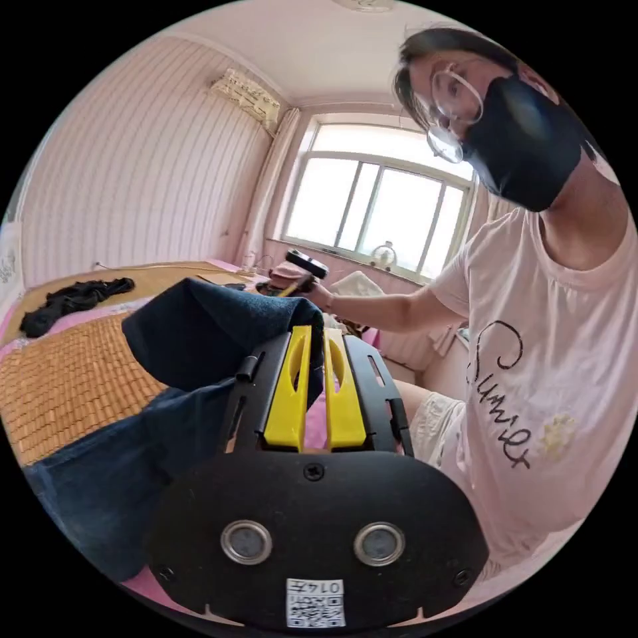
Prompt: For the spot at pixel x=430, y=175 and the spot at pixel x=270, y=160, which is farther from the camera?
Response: spot at pixel x=270, y=160

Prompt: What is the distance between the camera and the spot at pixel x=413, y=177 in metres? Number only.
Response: 1.38

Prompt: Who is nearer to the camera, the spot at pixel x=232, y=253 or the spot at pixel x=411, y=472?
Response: spot at pixel x=411, y=472

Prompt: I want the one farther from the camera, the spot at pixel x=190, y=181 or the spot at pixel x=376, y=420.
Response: spot at pixel x=190, y=181

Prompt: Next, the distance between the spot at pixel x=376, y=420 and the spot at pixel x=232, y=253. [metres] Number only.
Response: 2.39

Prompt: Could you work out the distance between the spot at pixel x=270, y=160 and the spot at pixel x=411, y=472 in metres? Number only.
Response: 2.52

